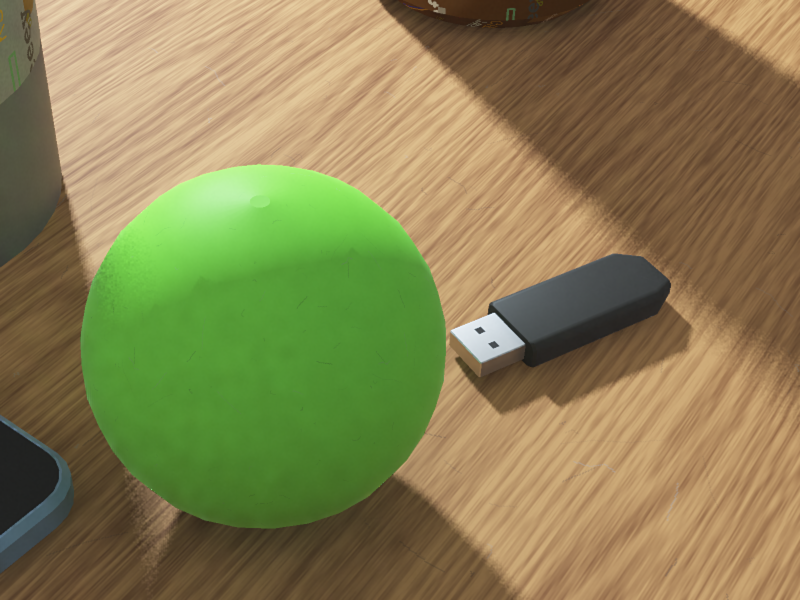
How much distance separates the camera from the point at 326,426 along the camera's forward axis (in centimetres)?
22.8

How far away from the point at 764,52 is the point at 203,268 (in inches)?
9.30

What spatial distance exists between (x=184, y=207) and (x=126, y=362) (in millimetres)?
28

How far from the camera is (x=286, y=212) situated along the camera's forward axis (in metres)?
0.233

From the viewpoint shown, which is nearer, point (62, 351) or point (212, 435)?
point (212, 435)

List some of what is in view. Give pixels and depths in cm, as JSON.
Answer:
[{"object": "plug", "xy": [562, 313], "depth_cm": 30.5}]

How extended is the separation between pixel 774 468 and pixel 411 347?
3.60 inches

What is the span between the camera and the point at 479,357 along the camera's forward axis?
0.296 metres

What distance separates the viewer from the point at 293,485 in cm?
23.3

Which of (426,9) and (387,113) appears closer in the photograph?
(387,113)

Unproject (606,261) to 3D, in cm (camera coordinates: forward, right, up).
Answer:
(31.9, 4.7, 0.9)

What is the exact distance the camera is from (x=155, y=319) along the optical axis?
0.227m

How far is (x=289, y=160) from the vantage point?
14.06 inches

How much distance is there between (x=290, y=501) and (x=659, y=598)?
0.073m

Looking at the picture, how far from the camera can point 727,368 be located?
0.999 ft

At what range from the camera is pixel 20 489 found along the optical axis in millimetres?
261

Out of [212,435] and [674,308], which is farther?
[674,308]

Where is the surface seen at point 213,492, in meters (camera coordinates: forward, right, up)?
(0.234, -0.031, -0.032)
